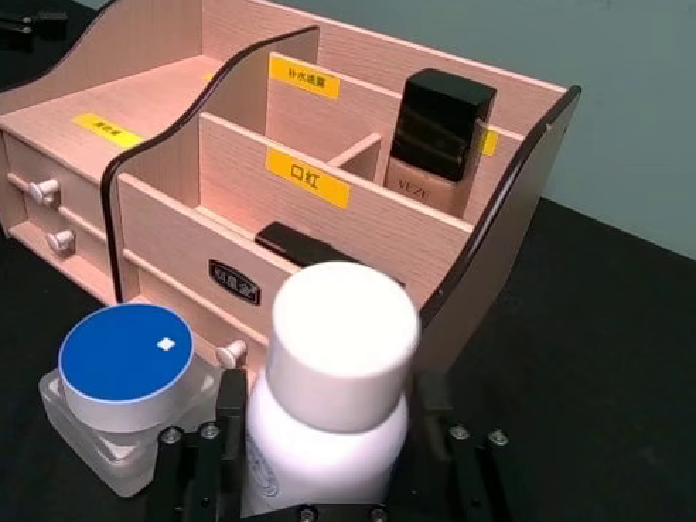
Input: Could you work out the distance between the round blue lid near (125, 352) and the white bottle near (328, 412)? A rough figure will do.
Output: 0.13 m
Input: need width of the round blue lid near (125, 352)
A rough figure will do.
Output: 0.05 m
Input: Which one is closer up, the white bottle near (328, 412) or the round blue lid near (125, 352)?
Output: the white bottle
